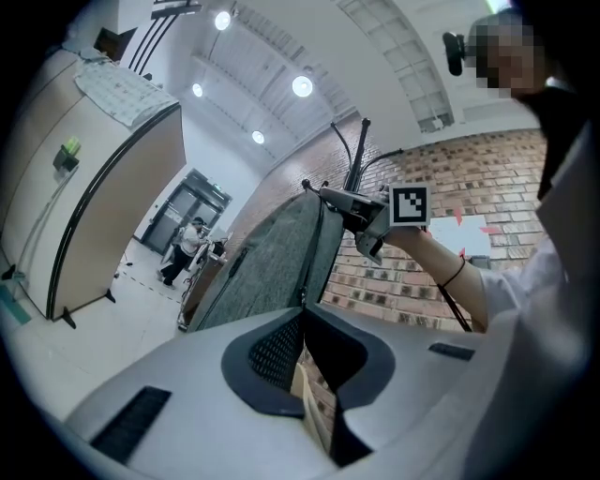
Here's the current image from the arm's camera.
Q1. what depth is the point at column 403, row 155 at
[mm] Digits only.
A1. 932

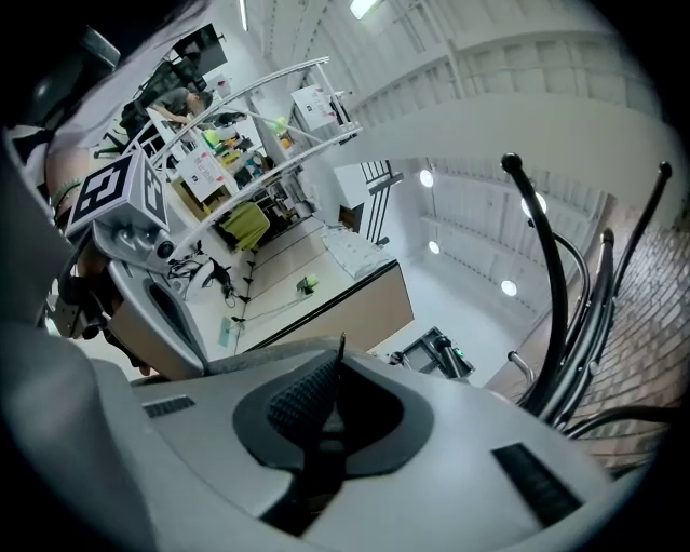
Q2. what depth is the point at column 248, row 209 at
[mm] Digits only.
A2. 2103

